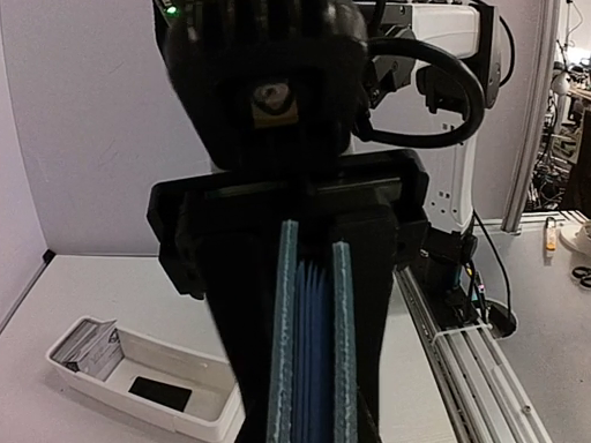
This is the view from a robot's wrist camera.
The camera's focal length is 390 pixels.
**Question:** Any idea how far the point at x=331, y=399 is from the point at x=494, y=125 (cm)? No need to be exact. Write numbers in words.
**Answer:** Seventy-eight centimetres

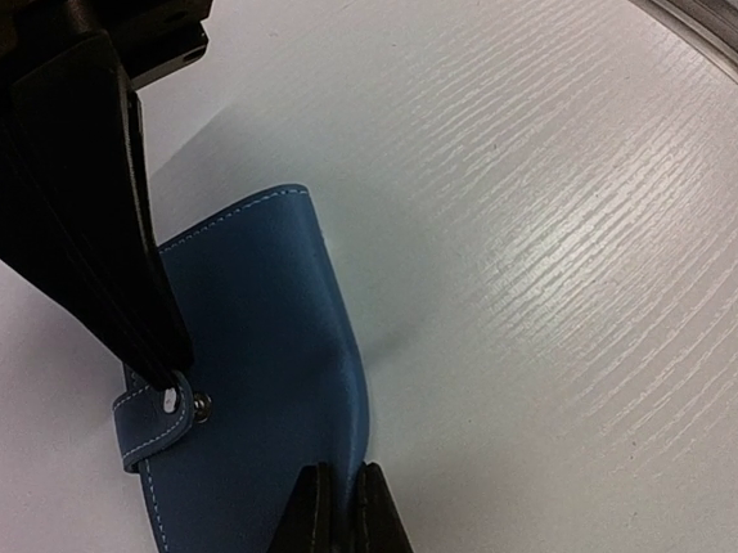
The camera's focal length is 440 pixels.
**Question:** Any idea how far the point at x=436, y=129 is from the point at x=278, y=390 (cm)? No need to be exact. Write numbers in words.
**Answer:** Nine centimetres

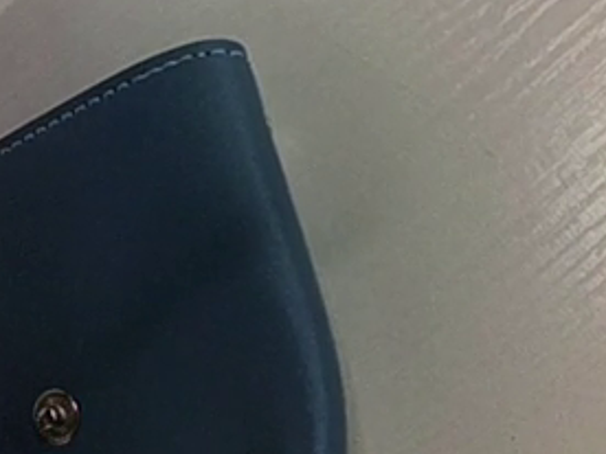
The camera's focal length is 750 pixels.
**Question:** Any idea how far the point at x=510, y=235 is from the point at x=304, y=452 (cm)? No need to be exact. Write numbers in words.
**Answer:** Four centimetres

